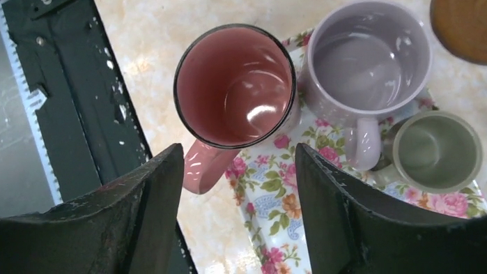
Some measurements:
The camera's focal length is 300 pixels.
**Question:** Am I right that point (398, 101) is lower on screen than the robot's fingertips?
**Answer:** No.

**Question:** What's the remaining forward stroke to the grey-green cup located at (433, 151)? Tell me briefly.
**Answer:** 2.7 inches.

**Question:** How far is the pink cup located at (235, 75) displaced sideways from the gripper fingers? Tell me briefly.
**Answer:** Should be 0.3 inches left.

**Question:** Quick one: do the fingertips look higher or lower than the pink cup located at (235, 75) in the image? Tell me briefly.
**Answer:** The fingertips are lower in the image.

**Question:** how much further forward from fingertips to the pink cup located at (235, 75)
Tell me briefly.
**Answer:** Approx. 5.5 inches.

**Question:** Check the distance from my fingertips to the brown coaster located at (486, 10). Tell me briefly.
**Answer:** 11.7 inches, roughly.

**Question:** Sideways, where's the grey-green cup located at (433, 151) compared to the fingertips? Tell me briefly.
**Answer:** Roughly 7.0 inches right for the grey-green cup located at (433, 151).

